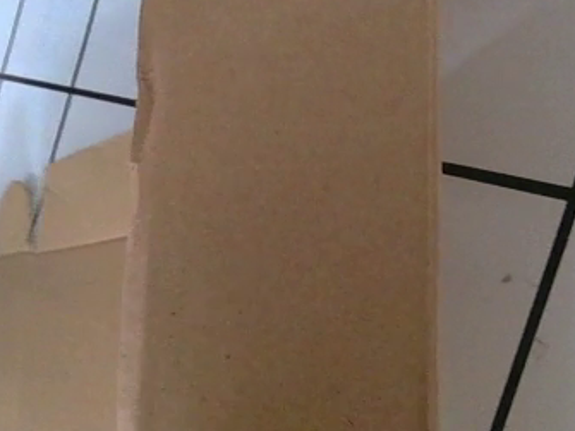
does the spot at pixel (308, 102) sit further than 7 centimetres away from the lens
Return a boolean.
true
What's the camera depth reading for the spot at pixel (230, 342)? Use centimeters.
~9.3 centimetres
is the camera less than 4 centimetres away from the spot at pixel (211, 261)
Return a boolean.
false
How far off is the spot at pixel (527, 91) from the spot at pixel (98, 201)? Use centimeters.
~22.9 centimetres
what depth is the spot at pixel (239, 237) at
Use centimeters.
~9.6 centimetres
